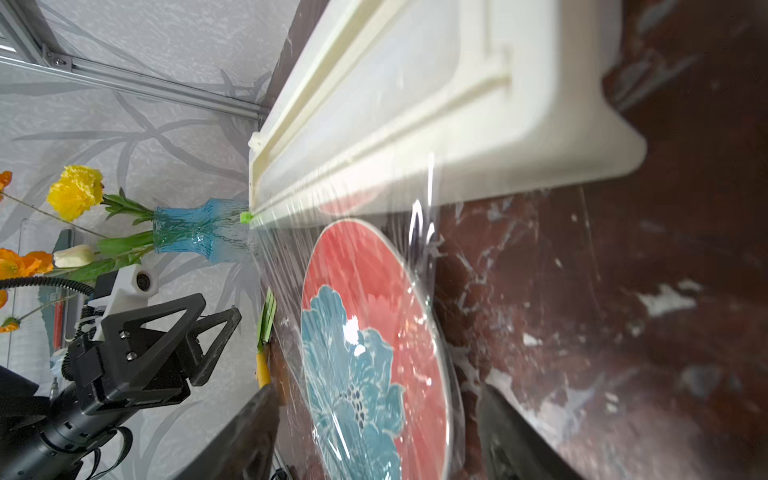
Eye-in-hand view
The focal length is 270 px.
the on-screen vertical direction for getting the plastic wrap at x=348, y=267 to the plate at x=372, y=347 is down
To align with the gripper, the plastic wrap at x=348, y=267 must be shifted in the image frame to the right.
